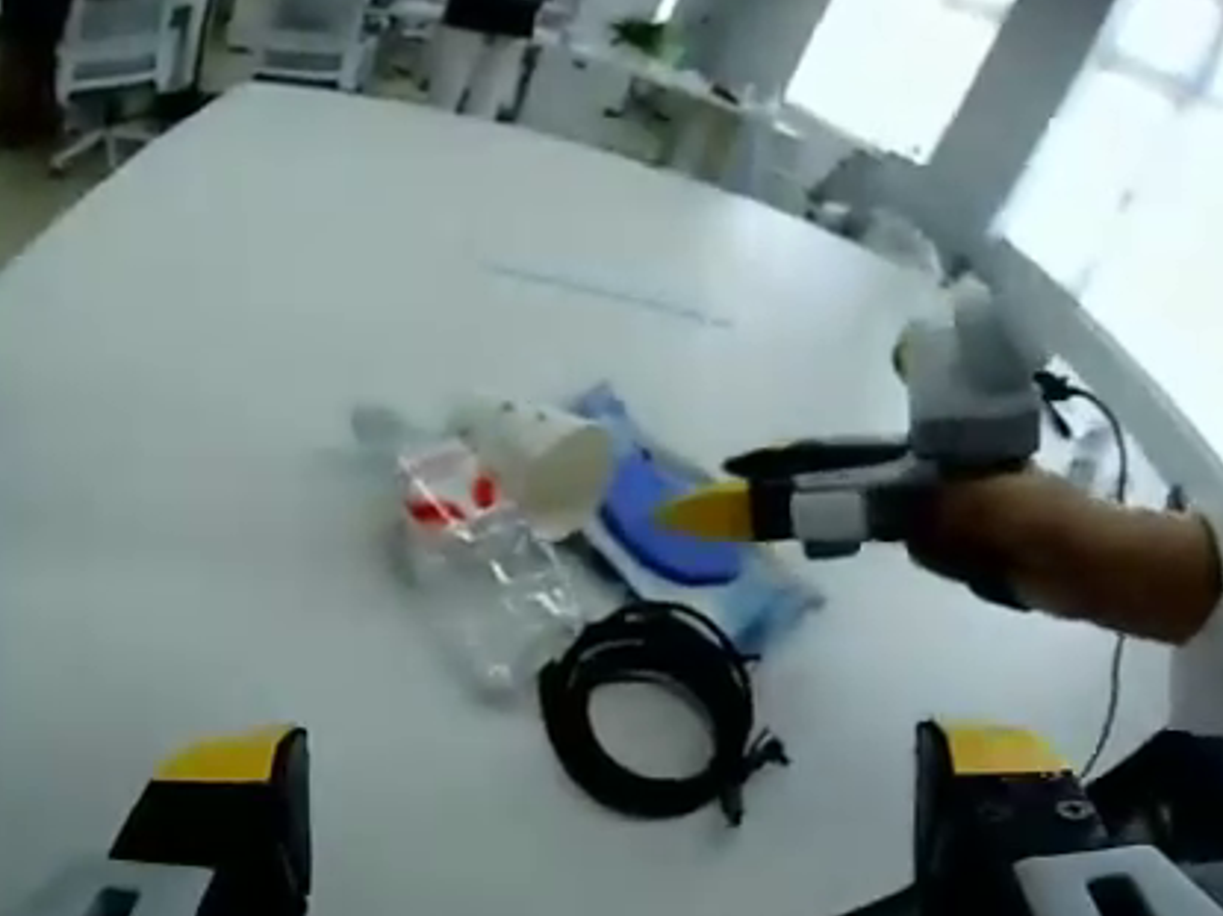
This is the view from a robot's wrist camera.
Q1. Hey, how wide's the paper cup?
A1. 52 millimetres

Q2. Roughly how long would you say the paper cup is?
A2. 84 millimetres

